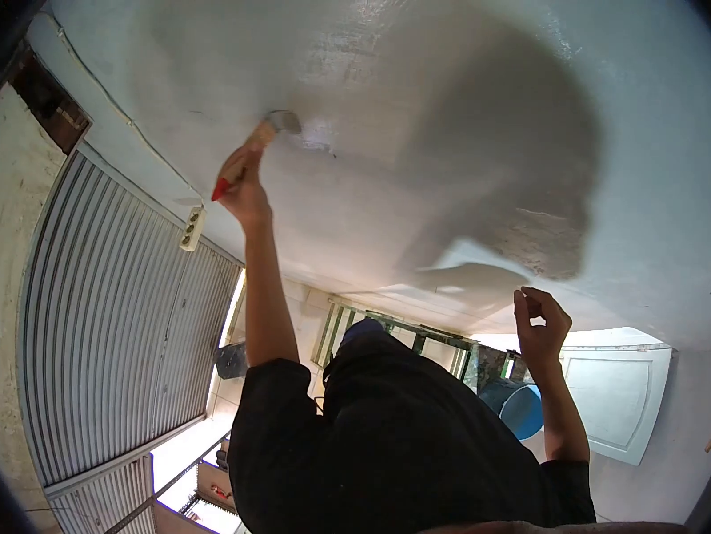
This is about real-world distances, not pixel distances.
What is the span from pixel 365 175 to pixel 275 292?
0.248 m

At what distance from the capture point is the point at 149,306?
1.296m

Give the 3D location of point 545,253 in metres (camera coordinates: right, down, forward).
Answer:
(0.416, -0.031, 0.495)

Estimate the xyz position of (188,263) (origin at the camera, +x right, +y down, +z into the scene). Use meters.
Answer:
(-1.137, -0.026, 1.616)

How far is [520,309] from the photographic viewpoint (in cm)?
33.9

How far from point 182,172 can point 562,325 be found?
972mm

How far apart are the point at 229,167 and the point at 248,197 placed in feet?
0.181

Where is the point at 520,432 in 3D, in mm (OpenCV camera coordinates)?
(355, 360, 433)

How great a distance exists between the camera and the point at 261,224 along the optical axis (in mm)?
385

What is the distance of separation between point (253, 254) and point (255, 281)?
0.040 m

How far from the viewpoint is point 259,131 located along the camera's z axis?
1.152 feet

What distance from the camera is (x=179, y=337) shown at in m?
1.655

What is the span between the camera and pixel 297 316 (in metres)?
2.376

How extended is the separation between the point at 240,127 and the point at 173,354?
1874mm

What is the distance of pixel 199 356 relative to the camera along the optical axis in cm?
198.2

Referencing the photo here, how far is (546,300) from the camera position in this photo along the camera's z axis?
1.035 feet

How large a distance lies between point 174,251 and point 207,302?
0.654m

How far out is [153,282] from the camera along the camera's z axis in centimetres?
128.9
